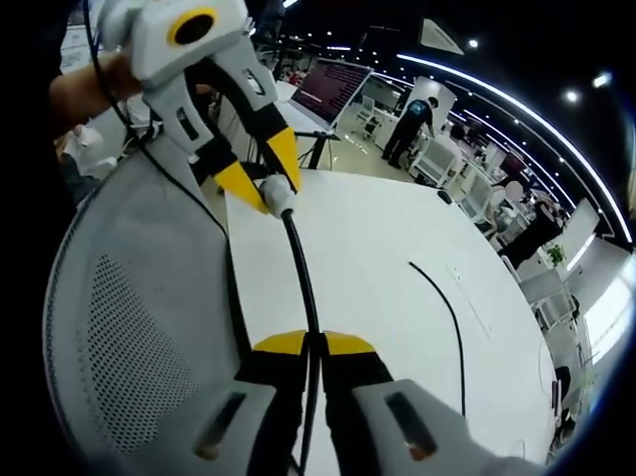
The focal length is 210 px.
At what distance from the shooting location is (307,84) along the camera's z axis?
0.66m

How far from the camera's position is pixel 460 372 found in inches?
12.15

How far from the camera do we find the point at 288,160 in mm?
141

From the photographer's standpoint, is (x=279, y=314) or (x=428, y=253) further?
(x=428, y=253)

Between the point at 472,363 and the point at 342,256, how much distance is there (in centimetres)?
42.0

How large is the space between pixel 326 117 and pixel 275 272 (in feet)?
1.60

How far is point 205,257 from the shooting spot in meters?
0.28

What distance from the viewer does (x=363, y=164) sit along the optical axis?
3001 mm

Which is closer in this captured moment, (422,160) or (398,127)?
(422,160)

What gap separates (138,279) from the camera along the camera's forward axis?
136 mm

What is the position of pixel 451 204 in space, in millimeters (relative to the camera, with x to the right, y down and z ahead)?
(734, -186, 990)

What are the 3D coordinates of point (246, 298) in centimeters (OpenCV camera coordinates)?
(-11.3, 9.6, 31.3)

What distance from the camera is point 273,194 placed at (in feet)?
0.45

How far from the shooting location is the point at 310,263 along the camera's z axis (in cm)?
40.6

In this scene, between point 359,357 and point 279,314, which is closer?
point 359,357

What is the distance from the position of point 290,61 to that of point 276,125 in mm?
6108

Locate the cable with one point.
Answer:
[301,267]

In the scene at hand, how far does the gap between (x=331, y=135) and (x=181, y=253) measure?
1.729 ft
